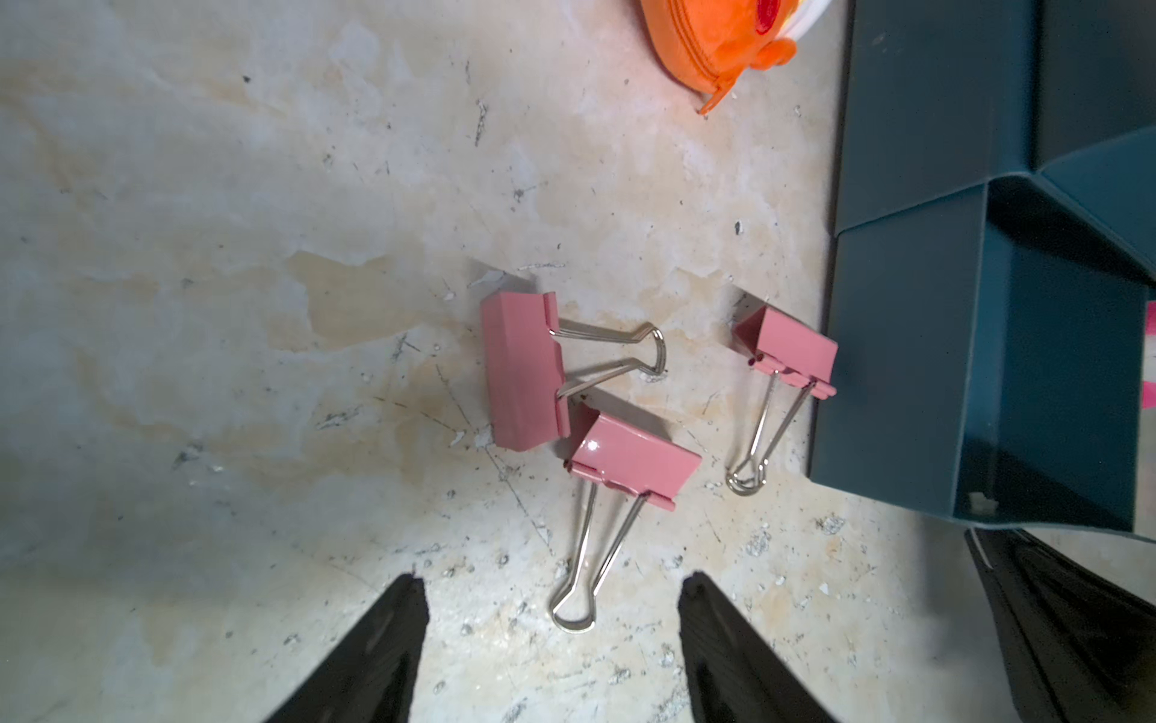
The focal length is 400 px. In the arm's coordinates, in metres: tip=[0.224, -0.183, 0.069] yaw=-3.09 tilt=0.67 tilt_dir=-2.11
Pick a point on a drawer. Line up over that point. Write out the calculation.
Drawer: at (898, 350)
Where the gripper would land: (495, 520)
Error right in the picture ≈ 0.176 m
Error up in the picture ≈ 0.062 m
Picture right, in the arm's axes = (cos(yaw), sin(yaw)) = (cos(-3.09), sin(-3.09)) = (-0.999, -0.052)
Picture up, in the arm's axes = (-sin(yaw), cos(yaw)) = (0.052, -0.999)
Move = error right × picture right + error up × picture up = 0.176 × (-0.999, -0.052) + 0.062 × (0.052, -0.999) = (-0.173, -0.071) m
Goal = tip + move = (0.224, -0.183) + (-0.173, -0.071) = (0.051, -0.254) m
Length of the move = √((-0.173)² + (-0.071)²) = 0.187 m
Lined up already (within 0.02 m)? 0.187 ≥ 0.02, so no
